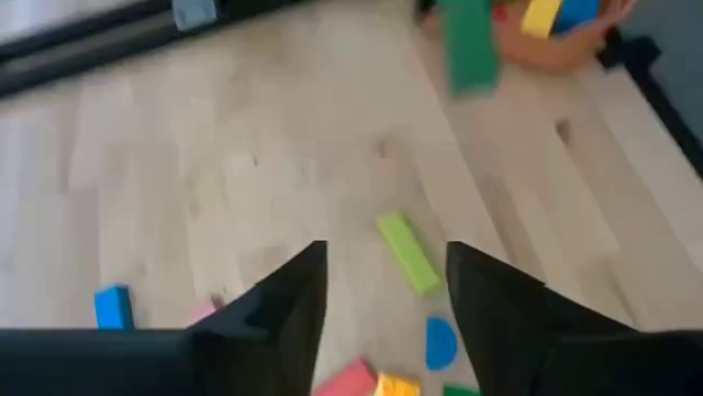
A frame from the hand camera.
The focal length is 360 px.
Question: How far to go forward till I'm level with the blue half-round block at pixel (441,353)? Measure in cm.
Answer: about 13.5 cm

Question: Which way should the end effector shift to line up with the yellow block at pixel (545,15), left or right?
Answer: right

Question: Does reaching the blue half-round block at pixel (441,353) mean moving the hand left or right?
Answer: right

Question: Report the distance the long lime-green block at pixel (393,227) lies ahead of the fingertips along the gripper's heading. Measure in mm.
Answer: about 194 mm

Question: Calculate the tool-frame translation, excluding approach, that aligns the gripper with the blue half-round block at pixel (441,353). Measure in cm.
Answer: right: 6.0 cm and down: 16.1 cm

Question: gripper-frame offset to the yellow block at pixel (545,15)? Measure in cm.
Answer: right: 18.7 cm, up: 11.1 cm and forward: 31.3 cm

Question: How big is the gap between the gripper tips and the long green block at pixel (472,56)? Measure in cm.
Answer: about 7.2 cm

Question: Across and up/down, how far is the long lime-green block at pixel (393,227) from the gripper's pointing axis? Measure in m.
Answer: right: 0.024 m and down: 0.074 m

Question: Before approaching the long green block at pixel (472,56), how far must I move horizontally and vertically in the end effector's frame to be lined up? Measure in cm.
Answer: right: 2.8 cm and up: 6.0 cm

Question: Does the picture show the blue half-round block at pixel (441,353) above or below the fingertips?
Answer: below

